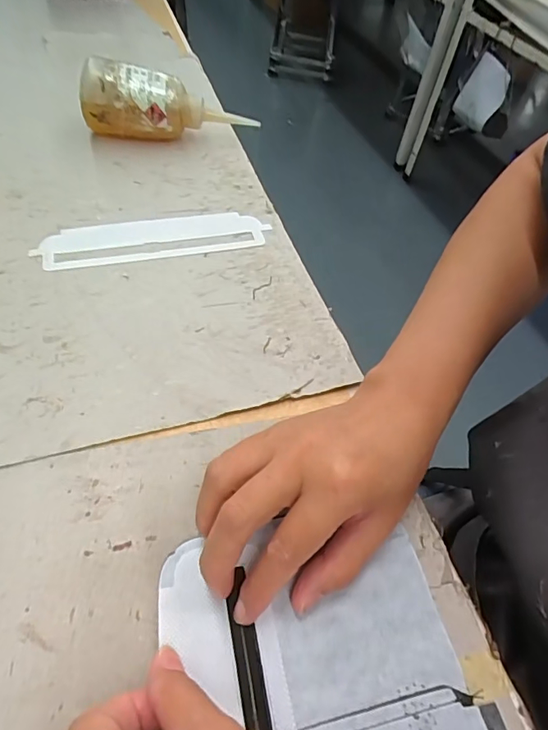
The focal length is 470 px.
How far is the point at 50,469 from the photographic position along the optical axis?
0.867 feet

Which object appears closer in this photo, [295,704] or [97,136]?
[295,704]

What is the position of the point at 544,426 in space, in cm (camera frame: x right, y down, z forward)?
(14.9, 3.4, 26.0)

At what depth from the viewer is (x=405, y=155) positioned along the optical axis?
1774mm

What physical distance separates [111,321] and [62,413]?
79 millimetres

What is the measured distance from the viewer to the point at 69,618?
0.733 ft

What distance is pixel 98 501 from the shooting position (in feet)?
0.843

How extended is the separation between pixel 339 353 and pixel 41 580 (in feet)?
0.721

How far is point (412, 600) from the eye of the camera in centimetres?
23.7

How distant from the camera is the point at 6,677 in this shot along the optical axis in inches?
8.15

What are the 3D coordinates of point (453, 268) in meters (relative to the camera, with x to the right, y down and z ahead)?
(0.121, -0.065, 0.318)

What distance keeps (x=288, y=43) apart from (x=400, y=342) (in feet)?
7.194

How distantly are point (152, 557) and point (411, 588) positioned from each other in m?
0.133

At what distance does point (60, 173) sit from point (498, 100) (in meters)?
1.370

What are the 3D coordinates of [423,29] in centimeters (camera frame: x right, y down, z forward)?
(56.9, -127.8, 179.6)

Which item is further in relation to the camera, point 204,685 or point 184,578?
point 184,578

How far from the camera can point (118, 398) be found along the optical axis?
0.295 meters

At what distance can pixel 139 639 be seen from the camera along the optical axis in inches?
8.66

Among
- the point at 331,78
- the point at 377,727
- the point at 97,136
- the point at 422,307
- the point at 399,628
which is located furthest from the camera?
the point at 331,78

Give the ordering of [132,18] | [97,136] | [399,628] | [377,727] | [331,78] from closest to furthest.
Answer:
[377,727] < [399,628] < [97,136] < [132,18] < [331,78]

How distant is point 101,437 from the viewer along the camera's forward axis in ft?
0.906

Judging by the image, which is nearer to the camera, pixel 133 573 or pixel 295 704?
pixel 295 704

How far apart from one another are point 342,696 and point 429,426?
0.134 metres
